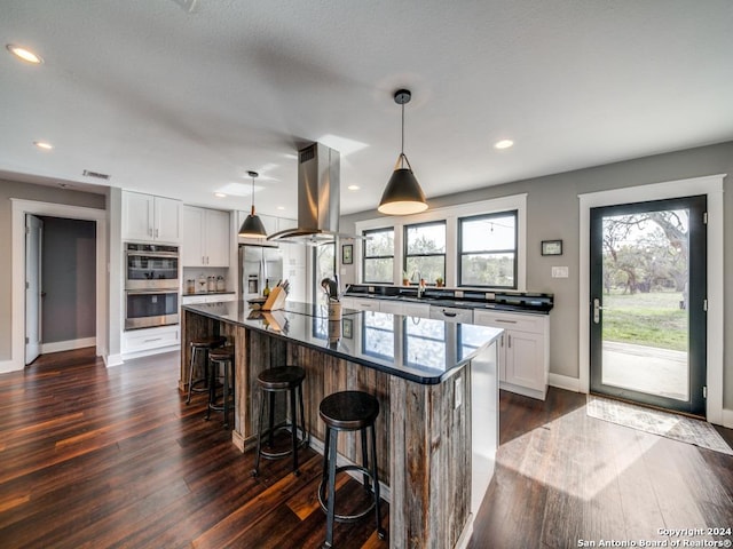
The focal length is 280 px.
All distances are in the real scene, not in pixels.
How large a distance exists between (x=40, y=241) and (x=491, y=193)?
6.93 metres

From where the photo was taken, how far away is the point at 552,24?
1.34 metres

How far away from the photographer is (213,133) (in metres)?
2.41

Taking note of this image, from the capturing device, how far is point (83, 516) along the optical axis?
153 cm

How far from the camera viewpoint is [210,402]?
2541 millimetres

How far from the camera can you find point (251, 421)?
84.4 inches

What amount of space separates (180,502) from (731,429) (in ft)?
14.1

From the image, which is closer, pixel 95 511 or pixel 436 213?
pixel 95 511

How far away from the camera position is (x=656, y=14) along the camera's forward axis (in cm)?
129

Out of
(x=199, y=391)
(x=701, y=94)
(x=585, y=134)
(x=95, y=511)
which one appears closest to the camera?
(x=95, y=511)

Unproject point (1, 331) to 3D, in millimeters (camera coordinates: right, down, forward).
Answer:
(-4738, 736, 3664)

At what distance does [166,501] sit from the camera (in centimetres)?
163

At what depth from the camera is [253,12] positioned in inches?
50.7

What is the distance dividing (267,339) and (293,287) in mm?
4065

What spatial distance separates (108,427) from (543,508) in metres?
3.29

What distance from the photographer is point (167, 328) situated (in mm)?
4574

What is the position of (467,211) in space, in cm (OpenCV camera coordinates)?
(148, -93, 412)

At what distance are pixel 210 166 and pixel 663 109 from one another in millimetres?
4085

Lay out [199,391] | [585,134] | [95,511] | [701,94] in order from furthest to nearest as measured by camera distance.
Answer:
[199,391] → [585,134] → [701,94] → [95,511]

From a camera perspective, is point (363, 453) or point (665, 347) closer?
point (363, 453)

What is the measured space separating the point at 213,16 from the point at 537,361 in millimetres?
3768

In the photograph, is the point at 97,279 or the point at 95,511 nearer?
the point at 95,511

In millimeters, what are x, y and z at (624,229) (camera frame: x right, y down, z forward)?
(2753, -482, 3008)
